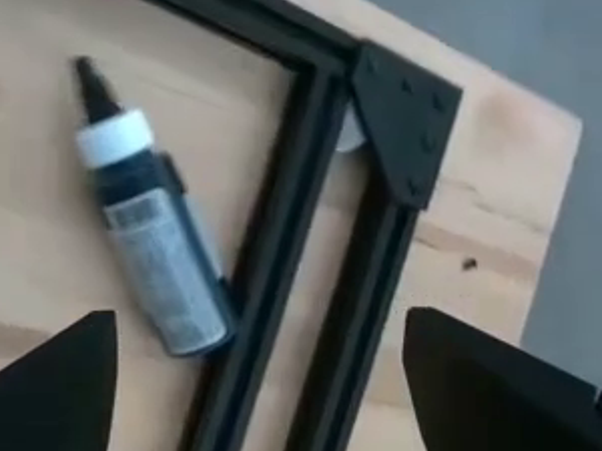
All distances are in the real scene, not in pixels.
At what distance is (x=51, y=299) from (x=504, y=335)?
0.251m

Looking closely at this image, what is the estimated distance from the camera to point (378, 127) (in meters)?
0.301

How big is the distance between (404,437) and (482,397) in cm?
26.9

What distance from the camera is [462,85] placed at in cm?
34.8

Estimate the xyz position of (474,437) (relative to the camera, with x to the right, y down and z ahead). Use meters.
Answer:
(0.022, 0.028, 0.087)

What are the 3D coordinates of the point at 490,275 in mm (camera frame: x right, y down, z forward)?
(101, 27, 366)

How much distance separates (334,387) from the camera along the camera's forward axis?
0.305m

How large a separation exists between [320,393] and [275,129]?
0.406 ft

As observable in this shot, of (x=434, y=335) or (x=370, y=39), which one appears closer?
(x=434, y=335)

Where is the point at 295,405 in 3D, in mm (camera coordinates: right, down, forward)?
(-3, 85, 307)

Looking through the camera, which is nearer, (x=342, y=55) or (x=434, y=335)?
(x=434, y=335)

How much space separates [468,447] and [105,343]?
5.2 centimetres

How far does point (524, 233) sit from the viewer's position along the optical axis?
38.1 cm

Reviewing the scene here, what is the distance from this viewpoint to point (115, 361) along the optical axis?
0.320ft

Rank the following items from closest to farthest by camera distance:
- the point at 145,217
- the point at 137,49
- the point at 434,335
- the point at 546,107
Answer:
the point at 434,335
the point at 145,217
the point at 137,49
the point at 546,107

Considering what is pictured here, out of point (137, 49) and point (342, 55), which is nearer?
point (137, 49)

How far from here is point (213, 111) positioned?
28.2cm

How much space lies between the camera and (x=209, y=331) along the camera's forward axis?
252mm

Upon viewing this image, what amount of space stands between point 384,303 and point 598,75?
1278 mm

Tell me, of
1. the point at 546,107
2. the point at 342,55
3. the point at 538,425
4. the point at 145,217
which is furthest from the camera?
the point at 546,107

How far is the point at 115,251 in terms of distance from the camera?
26.3 cm

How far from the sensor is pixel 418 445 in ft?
1.130
